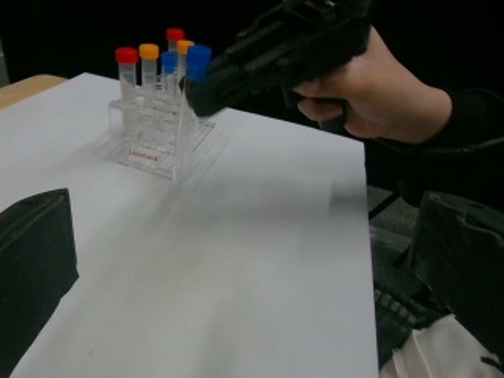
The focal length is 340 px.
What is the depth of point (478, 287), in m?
0.07
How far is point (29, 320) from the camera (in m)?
0.07
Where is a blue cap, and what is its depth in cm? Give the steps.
Pixel: (199, 54)
Opposite edges: (193, 81), (201, 44)
Size in pixels = √((201 - 193)² + (81 - 44)²) = 38 px
Physical size ≈ 2.5 cm
Depth = focal length · physical size / size in pixels = 340 · 2.5 / 38 = 22.4 cm
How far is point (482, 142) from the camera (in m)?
0.30
